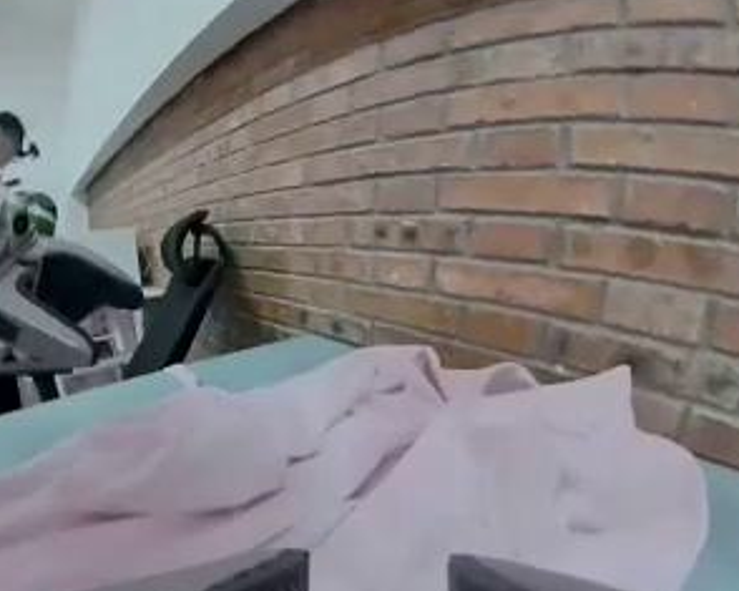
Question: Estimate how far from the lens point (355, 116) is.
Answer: 0.654 meters

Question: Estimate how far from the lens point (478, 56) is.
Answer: 0.486 meters

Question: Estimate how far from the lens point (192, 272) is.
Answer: 0.807 meters

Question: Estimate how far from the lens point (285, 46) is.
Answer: 0.778 meters

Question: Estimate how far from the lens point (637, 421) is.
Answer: 0.370 meters

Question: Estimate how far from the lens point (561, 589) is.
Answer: 0.066 meters

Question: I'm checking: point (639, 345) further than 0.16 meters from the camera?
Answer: yes

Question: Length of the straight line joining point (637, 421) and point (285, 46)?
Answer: 0.942 meters

